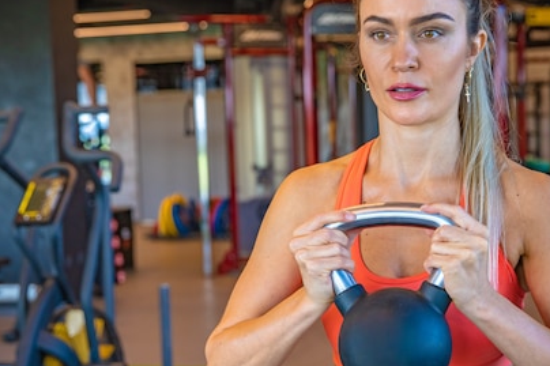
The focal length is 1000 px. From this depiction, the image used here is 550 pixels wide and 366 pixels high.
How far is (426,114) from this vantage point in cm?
137

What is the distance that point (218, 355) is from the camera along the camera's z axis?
4.70 feet

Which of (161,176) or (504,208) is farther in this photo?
(161,176)

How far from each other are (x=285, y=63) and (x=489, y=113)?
8.78 meters

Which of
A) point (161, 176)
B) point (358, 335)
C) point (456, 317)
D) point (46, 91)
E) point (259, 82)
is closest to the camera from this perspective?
point (358, 335)

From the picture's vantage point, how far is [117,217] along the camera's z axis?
30.8ft

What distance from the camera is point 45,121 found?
746 centimetres

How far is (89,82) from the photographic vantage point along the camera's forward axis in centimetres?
912

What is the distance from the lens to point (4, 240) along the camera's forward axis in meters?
7.56

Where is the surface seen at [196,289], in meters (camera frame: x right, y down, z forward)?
(-0.66, 0.90, 8.44)

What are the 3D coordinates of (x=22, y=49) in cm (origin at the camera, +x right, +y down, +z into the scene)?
(-189, -100, 752)

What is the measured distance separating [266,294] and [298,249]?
0.96 feet

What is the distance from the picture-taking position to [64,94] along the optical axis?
7658 millimetres

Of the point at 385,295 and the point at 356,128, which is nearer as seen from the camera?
the point at 385,295

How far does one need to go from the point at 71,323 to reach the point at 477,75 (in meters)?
2.32

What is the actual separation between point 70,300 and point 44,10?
4435 mm

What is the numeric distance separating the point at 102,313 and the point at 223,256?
21.3 feet

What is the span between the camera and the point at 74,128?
3692mm

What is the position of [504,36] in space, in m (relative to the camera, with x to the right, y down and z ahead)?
(1.66, -1.06, 7.29)

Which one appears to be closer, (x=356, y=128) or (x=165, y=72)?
(x=356, y=128)

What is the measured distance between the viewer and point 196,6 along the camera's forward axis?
13.5 m

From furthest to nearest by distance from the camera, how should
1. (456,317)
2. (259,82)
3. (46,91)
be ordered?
(259,82), (46,91), (456,317)

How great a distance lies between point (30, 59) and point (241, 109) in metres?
2.92
